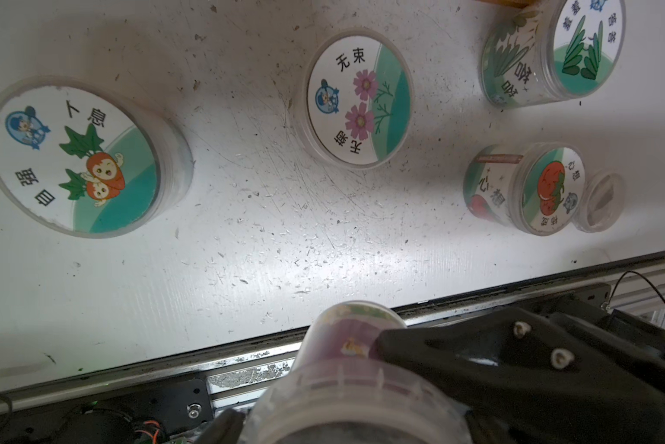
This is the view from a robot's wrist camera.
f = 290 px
Of the green-plant jar at 553,51 and the tomato jar at 524,182, the one the claw is nearest to is the tomato jar.
